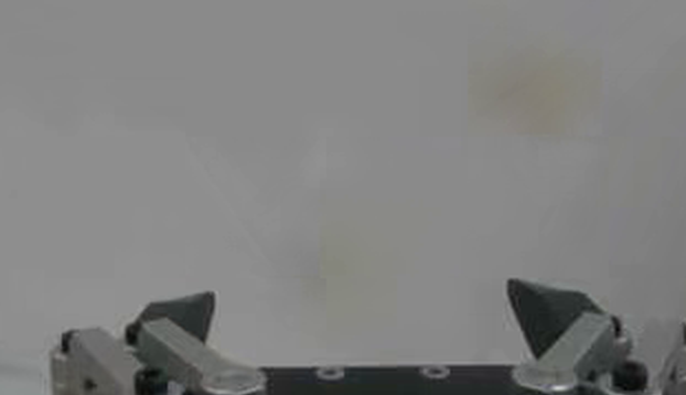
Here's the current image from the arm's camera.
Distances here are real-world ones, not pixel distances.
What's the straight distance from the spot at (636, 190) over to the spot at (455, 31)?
20.9 centimeters.

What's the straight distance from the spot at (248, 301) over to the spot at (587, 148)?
31.9 centimeters.

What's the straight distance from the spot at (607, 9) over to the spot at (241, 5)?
30.8 centimeters.

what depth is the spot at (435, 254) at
63.4 centimeters.

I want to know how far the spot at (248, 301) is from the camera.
63.5 centimeters.

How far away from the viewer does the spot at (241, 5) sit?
59.5 centimeters.

